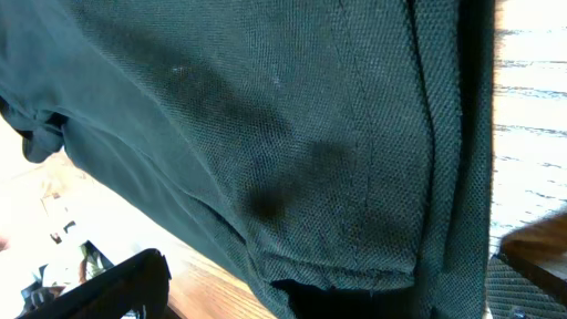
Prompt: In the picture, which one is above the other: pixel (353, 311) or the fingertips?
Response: The fingertips

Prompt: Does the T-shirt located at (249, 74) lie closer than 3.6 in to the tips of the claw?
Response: Yes

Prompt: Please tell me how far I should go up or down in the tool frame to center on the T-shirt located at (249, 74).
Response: Up: 1.7 in

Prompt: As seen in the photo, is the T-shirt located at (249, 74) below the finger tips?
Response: No

